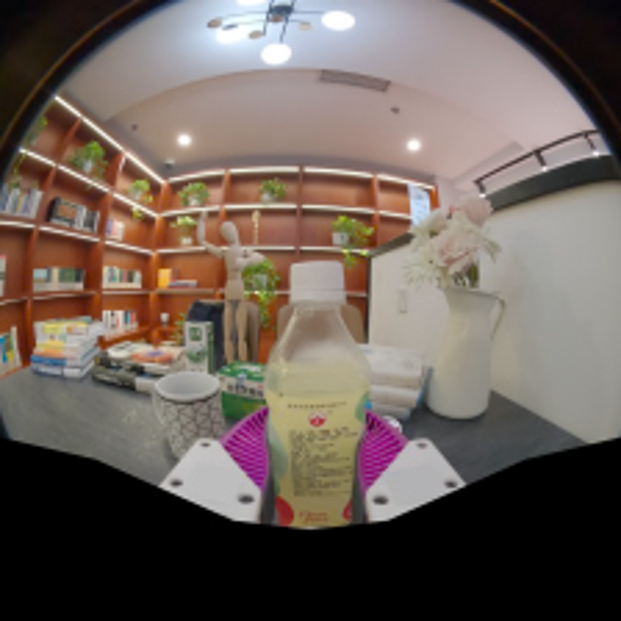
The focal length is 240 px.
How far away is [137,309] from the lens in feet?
7.027

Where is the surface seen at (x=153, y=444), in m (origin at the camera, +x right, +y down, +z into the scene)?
(-0.209, 0.179, 0.227)

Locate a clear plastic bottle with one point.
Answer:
[317, 375]

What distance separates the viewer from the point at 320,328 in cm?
12.1

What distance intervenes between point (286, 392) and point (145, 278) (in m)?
2.896

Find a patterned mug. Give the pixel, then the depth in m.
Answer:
(187, 411), 0.207 m

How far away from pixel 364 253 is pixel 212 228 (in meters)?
1.630

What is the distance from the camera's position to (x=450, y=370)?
330mm

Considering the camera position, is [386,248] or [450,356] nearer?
[450,356]

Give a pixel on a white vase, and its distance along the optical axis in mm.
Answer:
[461, 339], 323 mm

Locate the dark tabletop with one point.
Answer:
(84, 422)

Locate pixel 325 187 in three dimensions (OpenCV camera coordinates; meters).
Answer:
(0.150, -1.342, 2.428)

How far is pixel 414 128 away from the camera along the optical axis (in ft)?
5.323

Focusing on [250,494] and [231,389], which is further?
[231,389]

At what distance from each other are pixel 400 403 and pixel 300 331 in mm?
286

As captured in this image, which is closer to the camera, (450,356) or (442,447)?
(442,447)

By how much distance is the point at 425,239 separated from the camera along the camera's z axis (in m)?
0.405

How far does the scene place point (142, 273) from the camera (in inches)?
86.79

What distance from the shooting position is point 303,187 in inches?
94.70

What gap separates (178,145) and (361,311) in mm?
2673

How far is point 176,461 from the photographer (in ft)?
0.685
